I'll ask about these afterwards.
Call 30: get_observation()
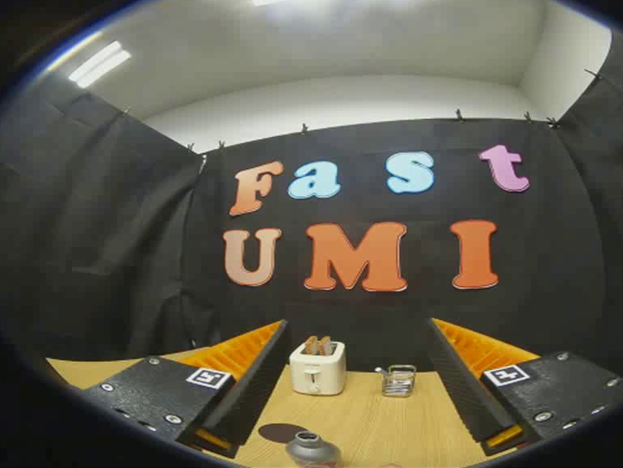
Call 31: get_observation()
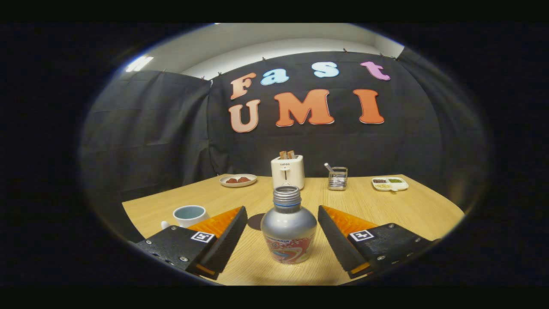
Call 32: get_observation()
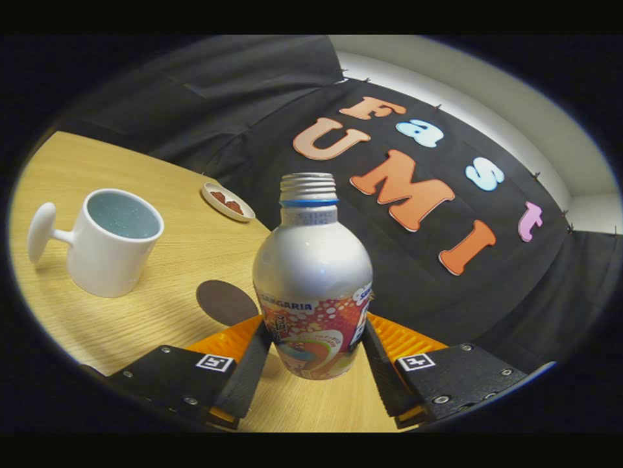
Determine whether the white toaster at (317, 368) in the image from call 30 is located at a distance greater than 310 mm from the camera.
Yes.
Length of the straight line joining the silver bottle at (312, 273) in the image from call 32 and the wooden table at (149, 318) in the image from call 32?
That's roughly 177 mm.
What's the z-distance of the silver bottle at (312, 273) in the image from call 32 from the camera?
Depth: 90 mm.
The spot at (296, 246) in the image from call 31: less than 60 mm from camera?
No.
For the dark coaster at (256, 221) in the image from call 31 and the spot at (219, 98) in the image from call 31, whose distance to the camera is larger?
Probably the spot at (219, 98) in the image from call 31.
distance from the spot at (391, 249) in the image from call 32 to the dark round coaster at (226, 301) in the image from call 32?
Close to 602 mm.
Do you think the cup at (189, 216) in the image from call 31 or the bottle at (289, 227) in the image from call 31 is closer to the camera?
It's the bottle.
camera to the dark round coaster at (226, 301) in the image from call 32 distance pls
Roughly 256 mm from the viewpoint.
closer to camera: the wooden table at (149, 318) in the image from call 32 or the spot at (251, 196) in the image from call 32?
The wooden table at (149, 318) in the image from call 32 is the nearer one.
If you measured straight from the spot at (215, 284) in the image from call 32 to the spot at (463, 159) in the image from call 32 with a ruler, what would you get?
I get 942 mm.
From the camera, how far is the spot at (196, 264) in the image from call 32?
About 276 mm.
